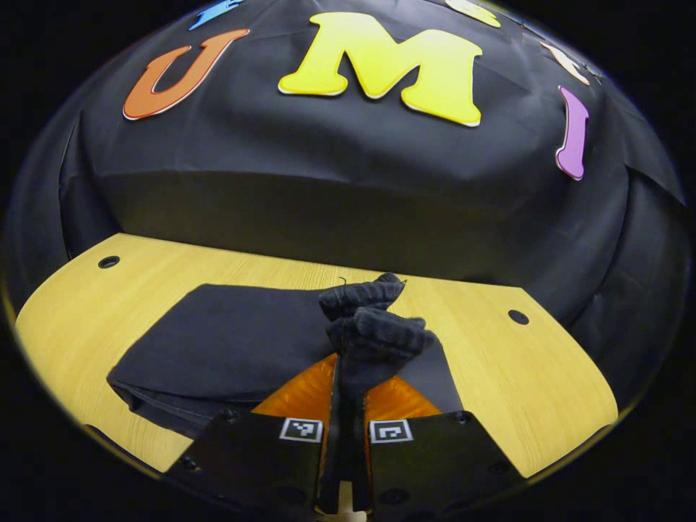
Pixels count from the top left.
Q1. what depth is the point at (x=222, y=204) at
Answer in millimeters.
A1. Its depth is about 369 mm.

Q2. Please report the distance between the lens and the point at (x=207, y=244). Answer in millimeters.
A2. Close to 423 mm.

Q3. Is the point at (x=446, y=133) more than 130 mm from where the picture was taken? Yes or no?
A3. yes

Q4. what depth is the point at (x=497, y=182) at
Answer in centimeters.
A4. The depth is 35 cm.

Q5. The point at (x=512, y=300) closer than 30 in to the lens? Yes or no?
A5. yes

